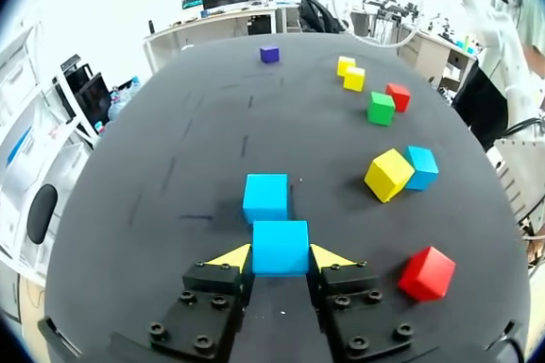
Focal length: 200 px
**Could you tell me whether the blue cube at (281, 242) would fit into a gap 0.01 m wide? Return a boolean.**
false

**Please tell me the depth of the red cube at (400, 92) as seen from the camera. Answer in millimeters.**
229 mm

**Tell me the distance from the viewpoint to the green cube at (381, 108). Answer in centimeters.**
21.4 cm

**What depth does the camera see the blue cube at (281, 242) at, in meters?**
0.101 m

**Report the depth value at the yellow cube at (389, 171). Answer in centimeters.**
14.6 cm

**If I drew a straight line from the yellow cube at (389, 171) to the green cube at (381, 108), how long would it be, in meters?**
0.109 m

